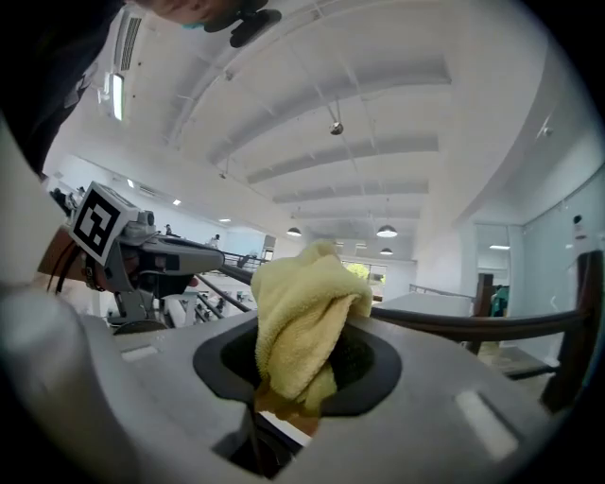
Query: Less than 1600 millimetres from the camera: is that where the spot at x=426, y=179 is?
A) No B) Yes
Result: A) No
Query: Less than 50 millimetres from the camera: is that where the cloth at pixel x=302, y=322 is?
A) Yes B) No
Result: B) No
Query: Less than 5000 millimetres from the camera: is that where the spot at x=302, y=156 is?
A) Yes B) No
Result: A) Yes
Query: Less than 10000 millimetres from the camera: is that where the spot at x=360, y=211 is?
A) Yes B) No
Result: A) Yes
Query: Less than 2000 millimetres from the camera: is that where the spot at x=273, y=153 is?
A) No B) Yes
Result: A) No
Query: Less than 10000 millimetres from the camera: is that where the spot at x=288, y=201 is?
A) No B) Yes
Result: B) Yes
